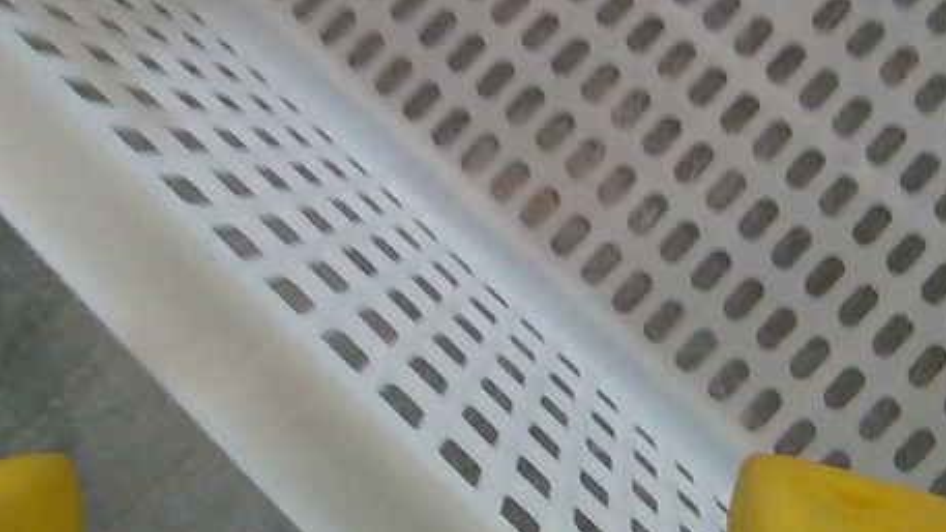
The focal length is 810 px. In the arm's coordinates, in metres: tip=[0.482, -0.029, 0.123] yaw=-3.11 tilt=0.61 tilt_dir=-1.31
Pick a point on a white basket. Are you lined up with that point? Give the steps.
White basket: at (526, 96)
Spot straight below the gripper: (406, 492)
Offset right in the image ≈ 0.014 m
Offset up in the image ≈ 0.070 m
Image right, in the arm's axes = (cos(yaw), sin(yaw)) = (cos(-3.11), sin(-3.11)) = (-1.000, -0.032)
Image up, in the arm's axes = (-sin(yaw), cos(yaw)) = (0.032, -1.000)
Move = offset right · image right + offset up · image up = 0.014 · (-1.000, -0.032) + 0.070 · (0.032, -1.000) = (-0.012, -0.070) m
Target = tip + move = (0.482, -0.029) + (-0.012, -0.070) = (0.470, -0.099) m
Distance to move = √((-0.012)² + (-0.070)²) = 0.071 m
Lined up (within 0.02 m)? 0.071 ≥ 0.02, so no
